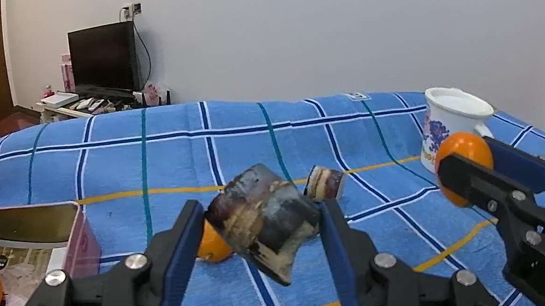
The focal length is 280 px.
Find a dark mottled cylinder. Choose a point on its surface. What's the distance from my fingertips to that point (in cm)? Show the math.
Where the fingertips would meet: at (261, 208), depth ≈ 13.1 cm
Dark mottled cylinder: at (259, 214), depth ≈ 10.4 cm
Forward = object depth - fingertip depth = 10.4 - 13.1 = -2.7 cm
Right of the fingertips ≈ 0.0 cm
Down from the fingertips ≈ -0.5 cm
Total distance = sqrt(forward^2 + right^2 + down^2) = sqrt((-2.7)^2 + 0.0^2 + (-0.5)^2) = 2.7 cm
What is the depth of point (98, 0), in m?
1.651
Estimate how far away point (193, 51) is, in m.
1.492
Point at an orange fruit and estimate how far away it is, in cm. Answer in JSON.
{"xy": [472, 146], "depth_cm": 11.8}
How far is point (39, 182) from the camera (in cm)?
25.4
